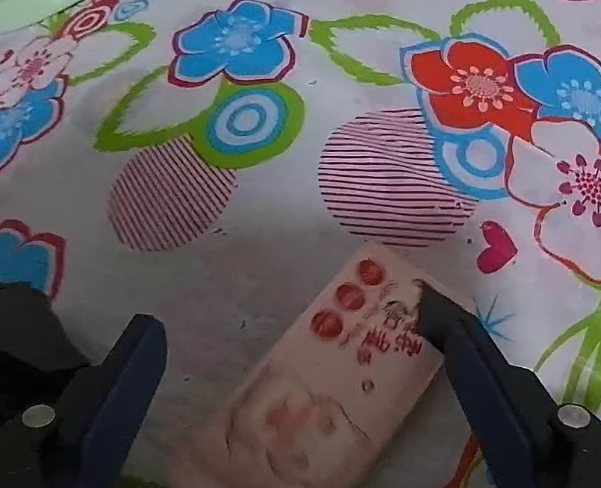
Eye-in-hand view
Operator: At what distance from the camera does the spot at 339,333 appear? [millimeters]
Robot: Its depth is about 124 millimeters.
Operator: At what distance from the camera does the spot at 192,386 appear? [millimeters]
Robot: Its depth is about 131 millimeters.
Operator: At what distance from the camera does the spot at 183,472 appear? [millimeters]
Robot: Its depth is about 115 millimeters.
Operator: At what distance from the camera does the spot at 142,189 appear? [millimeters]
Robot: Its depth is about 175 millimeters.
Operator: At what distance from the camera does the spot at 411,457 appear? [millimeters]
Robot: Its depth is about 112 millimeters.
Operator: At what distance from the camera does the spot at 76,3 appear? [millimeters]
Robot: Its depth is about 290 millimeters.
